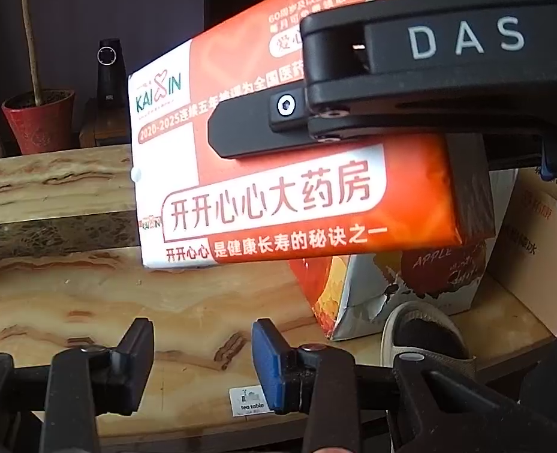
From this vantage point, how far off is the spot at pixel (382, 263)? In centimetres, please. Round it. 44
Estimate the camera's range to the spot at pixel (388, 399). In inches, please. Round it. 4
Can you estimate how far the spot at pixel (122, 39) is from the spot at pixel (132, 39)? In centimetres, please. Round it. 4
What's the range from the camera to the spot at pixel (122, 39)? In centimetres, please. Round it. 157
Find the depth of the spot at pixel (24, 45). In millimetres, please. 1368
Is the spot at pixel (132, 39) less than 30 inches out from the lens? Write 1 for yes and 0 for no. 0
